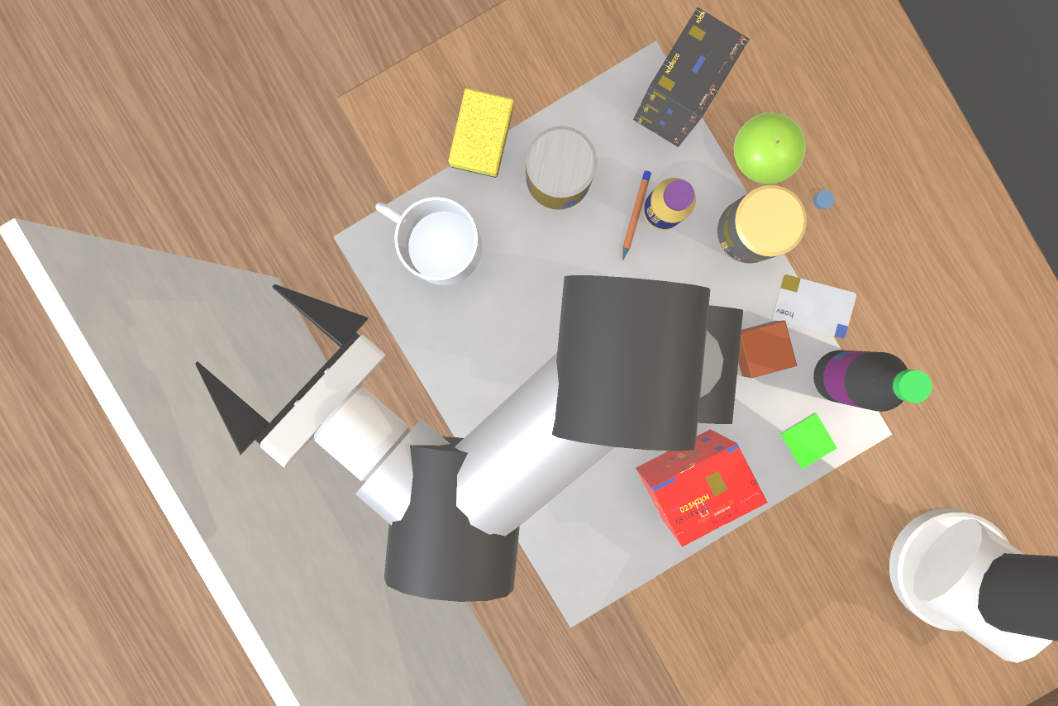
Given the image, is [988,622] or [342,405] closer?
[342,405]

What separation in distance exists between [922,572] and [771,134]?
0.494 m

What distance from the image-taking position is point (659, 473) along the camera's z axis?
1.077 metres

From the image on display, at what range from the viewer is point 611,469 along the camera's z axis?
1178 mm

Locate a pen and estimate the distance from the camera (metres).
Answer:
(636, 212), 1.164 metres

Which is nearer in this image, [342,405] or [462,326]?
[342,405]

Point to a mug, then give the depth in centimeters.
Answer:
(436, 240), 116.9 centimeters

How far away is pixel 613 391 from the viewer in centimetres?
67.1

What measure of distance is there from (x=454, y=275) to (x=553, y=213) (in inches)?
6.54

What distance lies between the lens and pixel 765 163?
1107mm

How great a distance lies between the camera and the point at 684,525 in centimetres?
102.7

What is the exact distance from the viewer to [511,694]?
6.605ft

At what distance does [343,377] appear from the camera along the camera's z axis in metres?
0.797

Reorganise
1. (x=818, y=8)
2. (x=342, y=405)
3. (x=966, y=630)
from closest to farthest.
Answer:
(x=342, y=405), (x=966, y=630), (x=818, y=8)

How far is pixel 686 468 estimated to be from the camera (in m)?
1.031

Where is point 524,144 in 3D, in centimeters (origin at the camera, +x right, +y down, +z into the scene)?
(-0.5, -23.8, 117.1)

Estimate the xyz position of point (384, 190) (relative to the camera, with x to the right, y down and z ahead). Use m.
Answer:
(-0.292, -0.329, 2.084)

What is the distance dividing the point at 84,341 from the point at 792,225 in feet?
2.372

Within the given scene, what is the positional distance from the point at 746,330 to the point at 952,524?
31.7cm
